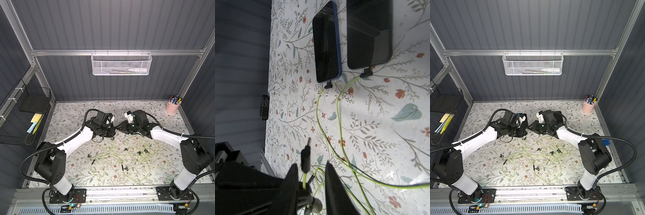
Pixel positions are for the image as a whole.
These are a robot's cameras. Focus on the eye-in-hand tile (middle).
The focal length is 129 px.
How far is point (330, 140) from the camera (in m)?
0.269
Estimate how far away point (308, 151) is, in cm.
9.6
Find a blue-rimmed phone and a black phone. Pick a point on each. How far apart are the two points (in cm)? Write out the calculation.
Blue-rimmed phone: pixel (326, 44), depth ≈ 27.0 cm
Black phone: pixel (368, 28), depth ≈ 19.7 cm
Difference across the image ≈ 5.8 cm
Depth difference = 27.0 - 19.7 = 7.3 cm
Straight-line distance = √(difference across the image² + depth difference²) = √(5.8² + 7.3²) = 9.3 cm
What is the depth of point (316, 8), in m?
0.309
